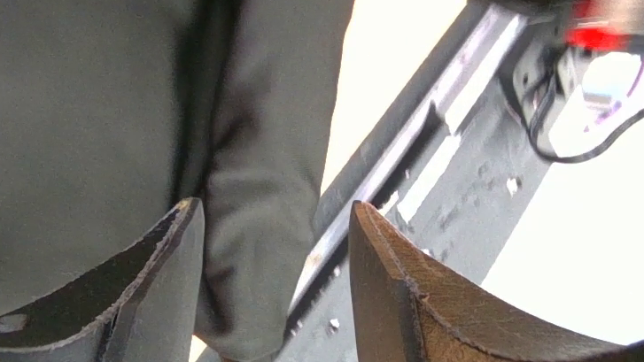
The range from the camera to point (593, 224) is 48 centimetres.
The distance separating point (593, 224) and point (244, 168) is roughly 37 centimetres.
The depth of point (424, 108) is 31 centimetres.
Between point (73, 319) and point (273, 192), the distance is 16 centimetres.
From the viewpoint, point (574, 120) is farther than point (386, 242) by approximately 29 centimetres.
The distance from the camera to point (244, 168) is 22 centimetres.
